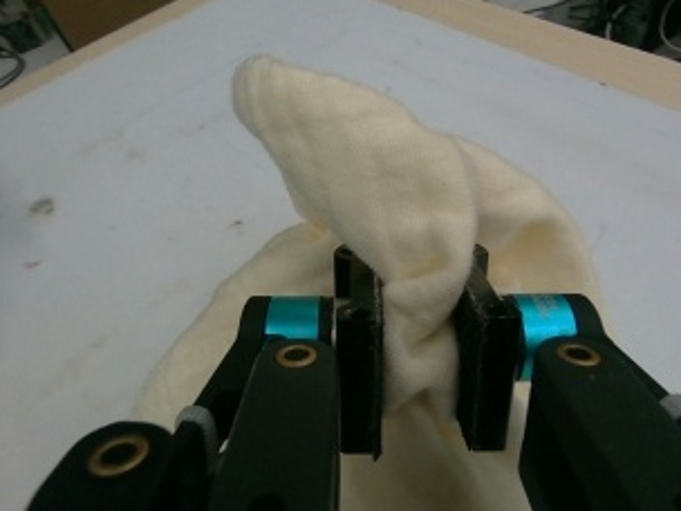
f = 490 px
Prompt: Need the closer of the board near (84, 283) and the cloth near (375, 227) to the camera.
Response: The cloth.

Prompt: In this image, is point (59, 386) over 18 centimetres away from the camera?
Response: Yep.

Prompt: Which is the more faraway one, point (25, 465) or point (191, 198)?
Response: Point (191, 198).

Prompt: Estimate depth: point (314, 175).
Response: 9.4 centimetres.

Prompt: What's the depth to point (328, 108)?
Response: 9.0 centimetres.

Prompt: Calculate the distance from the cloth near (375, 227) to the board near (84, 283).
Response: 26.1 centimetres.

